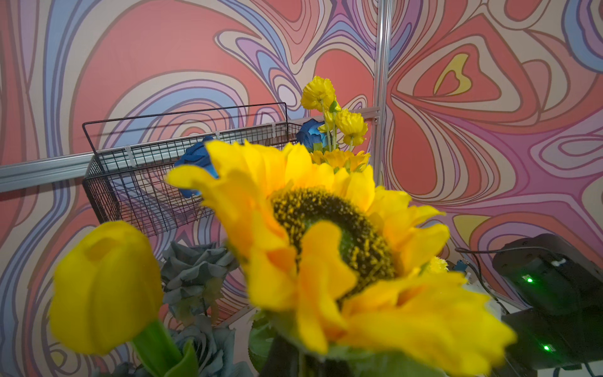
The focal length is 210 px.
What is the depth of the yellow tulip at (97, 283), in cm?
8.0
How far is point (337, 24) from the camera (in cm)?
60.6
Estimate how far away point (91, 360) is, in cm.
42.1
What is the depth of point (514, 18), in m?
0.466
